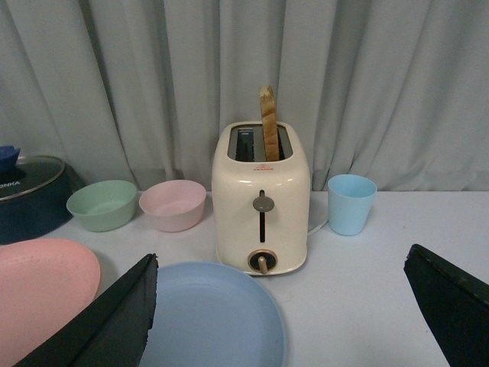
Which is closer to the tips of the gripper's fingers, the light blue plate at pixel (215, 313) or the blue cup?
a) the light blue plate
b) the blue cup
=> a
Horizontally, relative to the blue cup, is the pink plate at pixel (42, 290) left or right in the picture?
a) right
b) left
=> b
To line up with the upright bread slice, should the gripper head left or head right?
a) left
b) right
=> b
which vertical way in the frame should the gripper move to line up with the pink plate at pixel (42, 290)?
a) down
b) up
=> a
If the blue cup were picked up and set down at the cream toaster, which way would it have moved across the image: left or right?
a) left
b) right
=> a
